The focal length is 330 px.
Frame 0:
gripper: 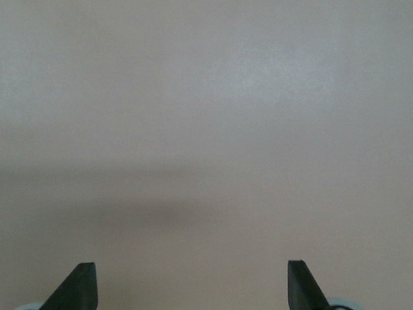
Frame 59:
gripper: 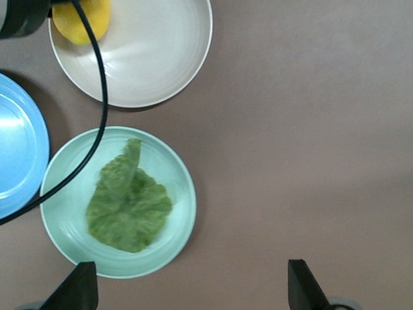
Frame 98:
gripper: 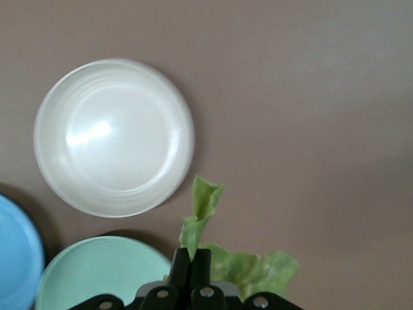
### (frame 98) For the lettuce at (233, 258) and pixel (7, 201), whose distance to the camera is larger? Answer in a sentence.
Between the lettuce at (233, 258) and pixel (7, 201), the one lying at greater depth is pixel (7, 201).

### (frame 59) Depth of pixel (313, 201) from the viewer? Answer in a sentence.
The distance between the lens and pixel (313, 201) is 42.7 centimetres.

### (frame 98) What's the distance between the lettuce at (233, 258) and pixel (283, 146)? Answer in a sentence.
The actual distance between the lettuce at (233, 258) and pixel (283, 146) is close to 27.6 centimetres.

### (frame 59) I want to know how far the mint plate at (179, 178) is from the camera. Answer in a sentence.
The distance between the lens and the mint plate at (179, 178) is 41.1 centimetres.

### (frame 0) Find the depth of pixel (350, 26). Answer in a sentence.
Measured from the camera, pixel (350, 26) is 59.8 centimetres away.

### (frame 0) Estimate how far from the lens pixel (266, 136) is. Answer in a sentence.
Pixel (266, 136) has a depth from the camera of 62.9 centimetres.

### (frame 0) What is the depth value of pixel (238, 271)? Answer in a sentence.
Relative to the camera, pixel (238, 271) sits at a depth of 66.6 centimetres.

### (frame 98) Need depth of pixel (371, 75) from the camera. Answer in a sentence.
Pixel (371, 75) lies at roughly 40.8 centimetres from the camera.

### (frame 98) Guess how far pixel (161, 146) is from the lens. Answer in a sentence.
Along the camera's viewing axis, pixel (161, 146) is 41.7 centimetres out.

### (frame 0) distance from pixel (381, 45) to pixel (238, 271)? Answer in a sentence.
distance from pixel (381, 45) to pixel (238, 271) is roughly 52.3 centimetres

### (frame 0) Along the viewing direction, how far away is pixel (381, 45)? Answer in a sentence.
Pixel (381, 45) lies at roughly 60.0 centimetres from the camera.

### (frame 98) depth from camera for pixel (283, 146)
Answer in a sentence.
The distance between the camera and pixel (283, 146) comes out to 42.2 centimetres.

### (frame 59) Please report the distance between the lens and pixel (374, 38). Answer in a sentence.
By my estimate, pixel (374, 38) is 39.7 centimetres from the camera.

